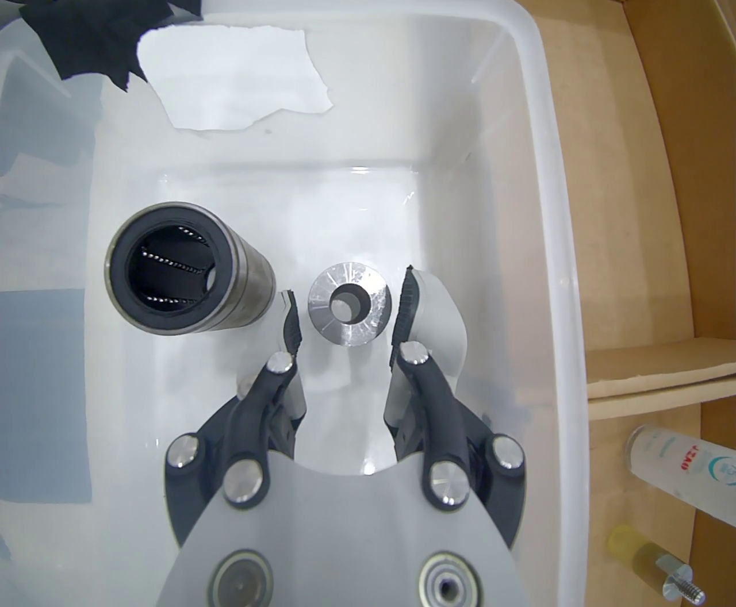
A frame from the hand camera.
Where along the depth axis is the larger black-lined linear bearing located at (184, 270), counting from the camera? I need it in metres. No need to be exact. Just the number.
0.14

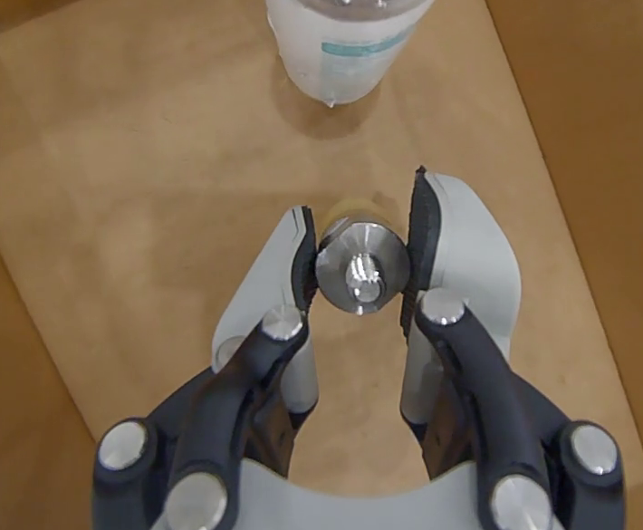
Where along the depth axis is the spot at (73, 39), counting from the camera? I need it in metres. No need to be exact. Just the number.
0.15

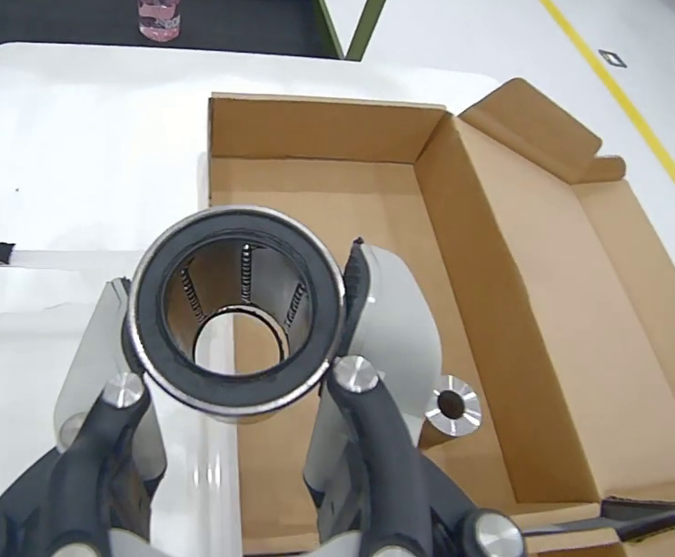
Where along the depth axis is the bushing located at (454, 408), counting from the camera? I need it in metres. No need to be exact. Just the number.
0.29

